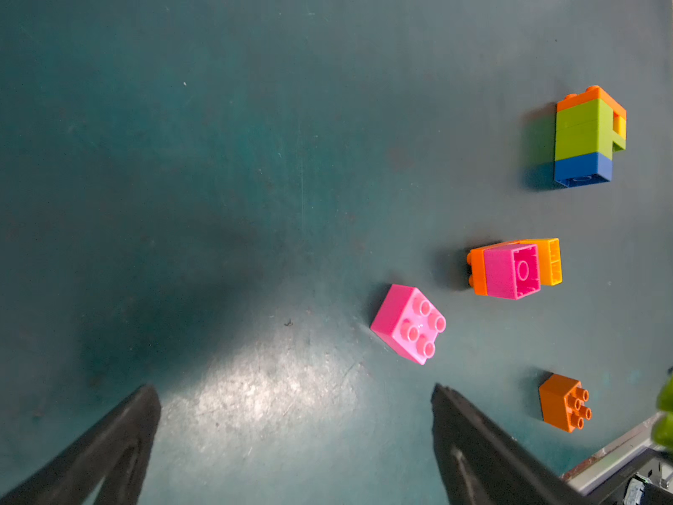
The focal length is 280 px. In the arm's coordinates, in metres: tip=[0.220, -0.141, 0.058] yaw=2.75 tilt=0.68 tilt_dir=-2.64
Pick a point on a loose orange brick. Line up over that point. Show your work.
Loose orange brick: at (564, 402)
Where the gripper would land: (254, 360)
Gap right in the image ≈ 0.264 m
Gap up in the image ≈ -0.068 m
Image right, in the arm's axes = (cos(yaw), sin(yaw)) = (cos(2.75), sin(2.75)) = (-0.924, 0.382)
Image up, in the arm's axes = (-sin(yaw), cos(yaw)) = (-0.382, -0.924)
Move = gap right · image right + gap up · image up = 0.264 · (-0.924, 0.382) + (-0.068) · (-0.382, -0.924) = (-0.218, 0.164) m
Target = tip + move = (0.220, -0.141) + (-0.218, 0.164) = (0.002, 0.023) m
Length of the move = √((-0.218)² + 0.164²) = 0.273 m
Lined up already (within 0.02 m)? 0.273 ≥ 0.02, so no
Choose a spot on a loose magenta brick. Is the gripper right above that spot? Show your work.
Loose magenta brick: at (409, 323)
Where the gripper would land: (254, 360)
Gap right in the image ≈ 0.084 m
Gap up in the image ≈ 0.012 m
Image right, in the arm's axes = (cos(yaw), sin(yaw)) = (cos(2.75), sin(2.75)) = (-0.924, 0.382)
Image up, in the arm's axes = (-sin(yaw), cos(yaw)) = (-0.382, -0.924)
Move = gap right · image right + gap up · image up = 0.084 · (-0.924, 0.382) + 0.012 · (-0.382, -0.924) = (-0.082, 0.021) m
Target = tip + move = (0.220, -0.141) + (-0.082, 0.021) = (0.138, -0.120) m
Length of the move = √((-0.082)² + 0.021²) = 0.085 m
Lined up (within 0.02 m)? 0.085 ≥ 0.02, so no
